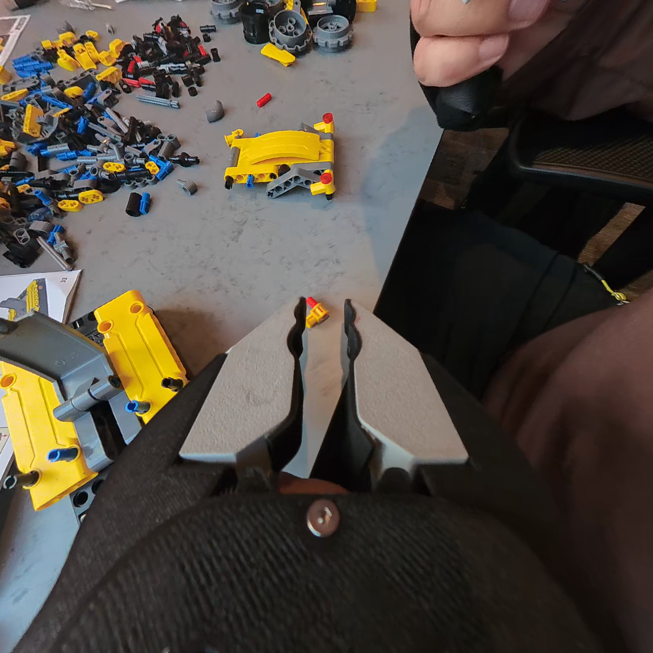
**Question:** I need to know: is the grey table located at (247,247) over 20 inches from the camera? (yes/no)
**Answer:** No

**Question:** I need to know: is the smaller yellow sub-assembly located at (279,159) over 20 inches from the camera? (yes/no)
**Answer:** No

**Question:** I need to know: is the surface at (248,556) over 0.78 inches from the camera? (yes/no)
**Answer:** Yes

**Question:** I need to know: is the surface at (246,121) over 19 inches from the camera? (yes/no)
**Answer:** No

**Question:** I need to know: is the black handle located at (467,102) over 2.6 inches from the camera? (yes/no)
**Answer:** Yes

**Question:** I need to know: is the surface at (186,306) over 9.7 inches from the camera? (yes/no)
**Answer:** No

